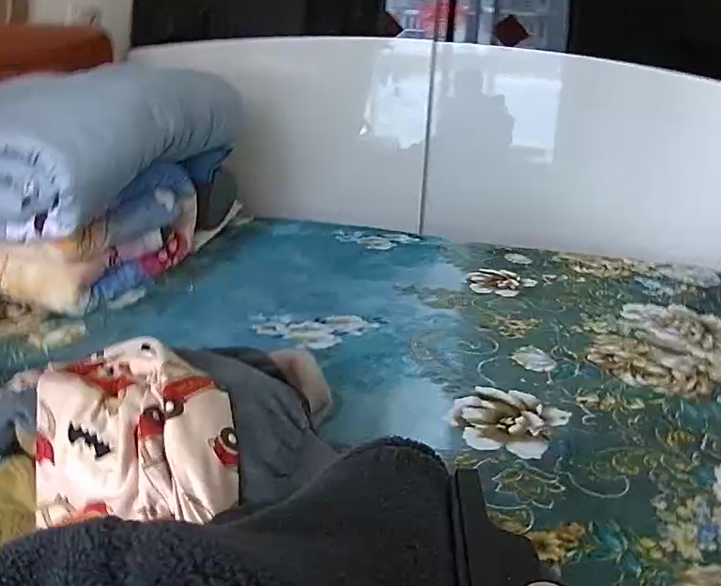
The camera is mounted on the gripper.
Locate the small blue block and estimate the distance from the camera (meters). No small blue block in view, so I can't say.
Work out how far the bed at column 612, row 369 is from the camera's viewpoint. roughly 0.84 m
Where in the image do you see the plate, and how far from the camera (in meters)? I can't tell, because I don't see any plate.
